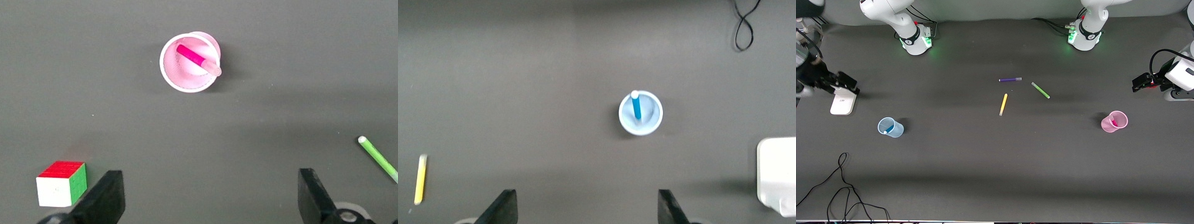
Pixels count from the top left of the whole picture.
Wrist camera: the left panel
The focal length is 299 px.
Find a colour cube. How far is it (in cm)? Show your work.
Pixel: (60, 183)
Endpoints: (61, 160), (61, 207)
Size in pixels = 207 - 160 = 47 px
Real size ≈ 8.6 cm
Distance = focal length × real size / size in pixels = 299 × 8.6 / 47 = 54.7 cm
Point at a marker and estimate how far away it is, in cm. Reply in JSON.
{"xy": [199, 60], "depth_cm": 46.9}
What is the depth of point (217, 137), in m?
0.575
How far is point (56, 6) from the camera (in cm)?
52.9
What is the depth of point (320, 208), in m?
0.116
